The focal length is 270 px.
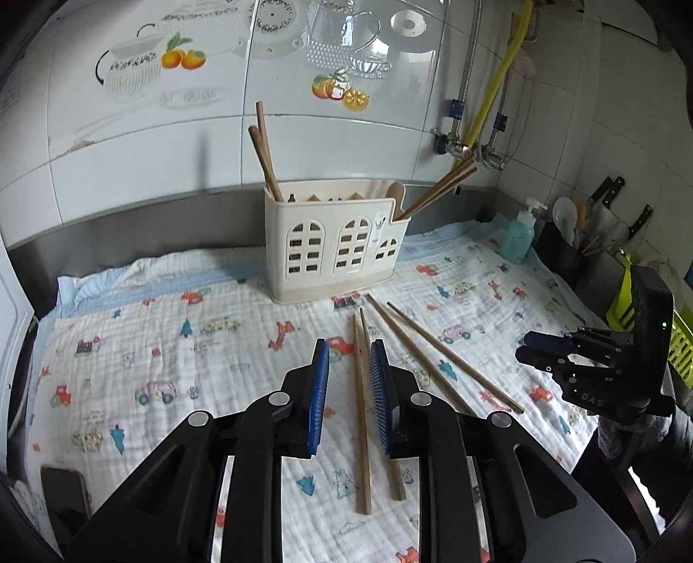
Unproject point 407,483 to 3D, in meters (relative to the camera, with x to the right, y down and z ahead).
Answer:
(0.052, 0.182, 0.184)

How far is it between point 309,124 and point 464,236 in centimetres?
44.3

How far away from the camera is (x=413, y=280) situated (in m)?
0.428

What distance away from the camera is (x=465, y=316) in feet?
1.231

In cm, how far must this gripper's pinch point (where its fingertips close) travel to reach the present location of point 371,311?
22.6

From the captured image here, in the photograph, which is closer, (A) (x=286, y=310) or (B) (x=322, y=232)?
(B) (x=322, y=232)

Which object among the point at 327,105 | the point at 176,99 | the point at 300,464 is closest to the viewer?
the point at 300,464

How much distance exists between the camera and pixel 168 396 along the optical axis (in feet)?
0.680

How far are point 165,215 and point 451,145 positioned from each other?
0.515 meters

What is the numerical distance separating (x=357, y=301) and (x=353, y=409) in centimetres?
15.8

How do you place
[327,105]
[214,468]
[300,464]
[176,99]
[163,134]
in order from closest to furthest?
[214,468] → [300,464] → [176,99] → [163,134] → [327,105]

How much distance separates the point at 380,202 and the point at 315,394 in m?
0.267

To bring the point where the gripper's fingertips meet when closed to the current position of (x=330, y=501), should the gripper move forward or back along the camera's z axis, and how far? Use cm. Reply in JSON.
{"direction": "forward", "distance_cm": 3.5}

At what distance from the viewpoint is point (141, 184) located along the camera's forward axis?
0.928 ft

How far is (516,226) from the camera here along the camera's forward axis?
0.518 m

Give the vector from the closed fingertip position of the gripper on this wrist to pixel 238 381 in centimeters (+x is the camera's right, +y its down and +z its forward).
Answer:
(-11.3, 6.9, 11.2)

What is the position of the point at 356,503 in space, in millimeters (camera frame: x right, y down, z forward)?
(6, 187, 166)

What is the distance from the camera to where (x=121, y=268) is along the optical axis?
295 mm

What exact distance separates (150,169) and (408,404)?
0.415m

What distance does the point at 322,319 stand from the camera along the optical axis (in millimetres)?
332

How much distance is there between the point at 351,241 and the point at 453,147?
1.030 ft

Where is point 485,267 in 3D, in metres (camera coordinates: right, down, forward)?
(0.282, -0.026, 0.501)

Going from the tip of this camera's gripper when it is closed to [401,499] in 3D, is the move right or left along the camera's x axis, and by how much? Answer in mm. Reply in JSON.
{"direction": "right", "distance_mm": 45}

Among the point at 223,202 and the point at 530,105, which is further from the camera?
the point at 530,105

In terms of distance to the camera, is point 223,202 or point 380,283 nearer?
point 223,202

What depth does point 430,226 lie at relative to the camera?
58.3 cm

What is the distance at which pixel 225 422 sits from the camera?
6.2cm
